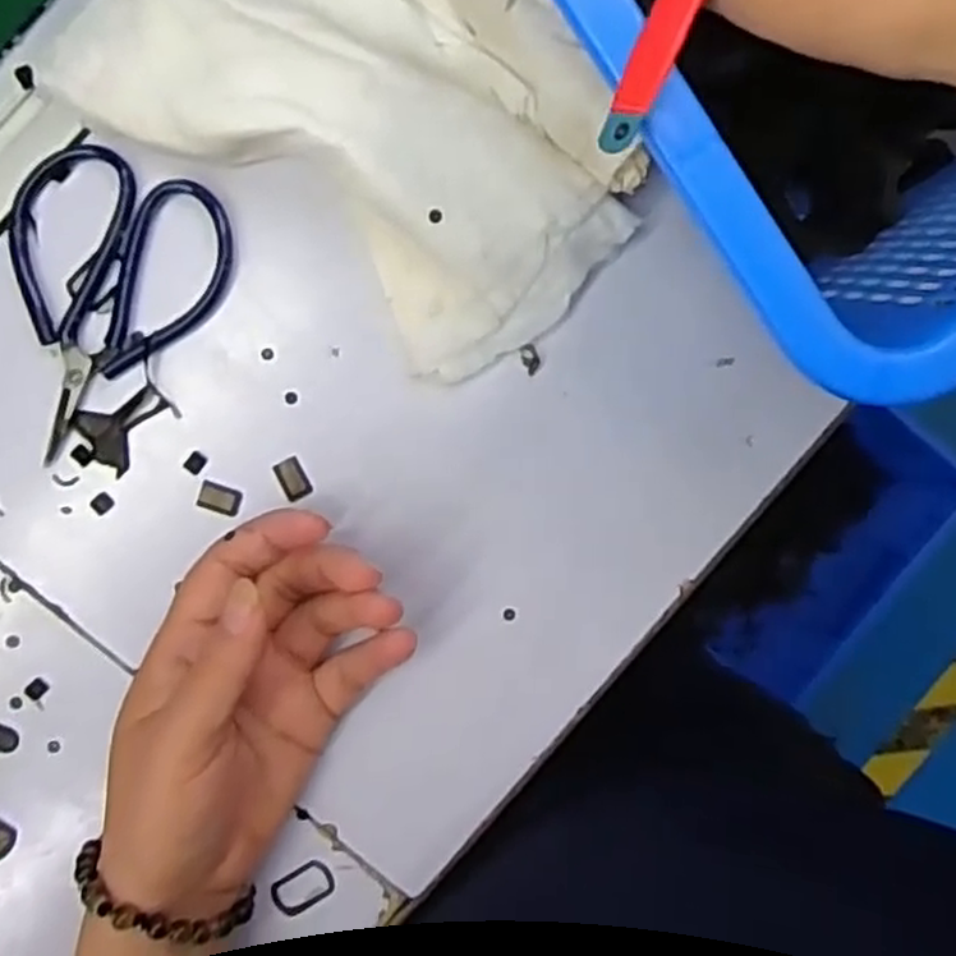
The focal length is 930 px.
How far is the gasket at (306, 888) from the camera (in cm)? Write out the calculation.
Endpoints: (274, 906), (331, 871)
Actual size ≈ 2.7 cm
Size in pixels = √((331 − 274)² + (906 − 871)²) = 67 px
Depth = focal length × actual size / size in pixels = 930 × 2.7 / 67 = 37.5 cm
